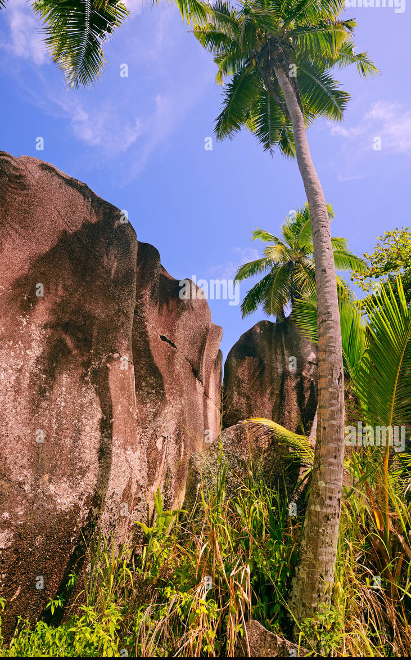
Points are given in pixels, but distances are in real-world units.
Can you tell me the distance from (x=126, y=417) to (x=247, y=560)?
6.81 ft

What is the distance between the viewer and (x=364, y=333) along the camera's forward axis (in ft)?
18.5

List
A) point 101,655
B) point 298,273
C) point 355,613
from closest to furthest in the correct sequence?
1. point 101,655
2. point 355,613
3. point 298,273

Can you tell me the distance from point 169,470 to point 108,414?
1.61 m

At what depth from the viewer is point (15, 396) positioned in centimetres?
400

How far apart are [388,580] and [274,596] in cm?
116

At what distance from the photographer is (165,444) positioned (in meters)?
5.78

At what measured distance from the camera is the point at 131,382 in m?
5.15

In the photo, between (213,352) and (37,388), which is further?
(213,352)

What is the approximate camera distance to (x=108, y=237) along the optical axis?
5.49 m

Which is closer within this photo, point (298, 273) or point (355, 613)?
point (355, 613)

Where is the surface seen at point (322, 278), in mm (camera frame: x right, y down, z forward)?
(1565, -691, 5176)

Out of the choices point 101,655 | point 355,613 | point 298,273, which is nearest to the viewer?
point 101,655

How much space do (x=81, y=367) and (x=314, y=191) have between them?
417 centimetres

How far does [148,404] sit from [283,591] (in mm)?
2835

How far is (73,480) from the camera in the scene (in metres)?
4.23

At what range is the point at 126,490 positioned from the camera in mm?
4703

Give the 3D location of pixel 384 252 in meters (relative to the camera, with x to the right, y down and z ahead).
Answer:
(5.45, -2.37, 11.71)

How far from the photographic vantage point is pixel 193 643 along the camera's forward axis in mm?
3254

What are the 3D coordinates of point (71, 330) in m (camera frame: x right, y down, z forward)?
(-1.62, 0.00, 4.71)

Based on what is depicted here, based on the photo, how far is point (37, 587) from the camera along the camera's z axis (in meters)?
3.82

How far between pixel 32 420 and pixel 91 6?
18.7 feet
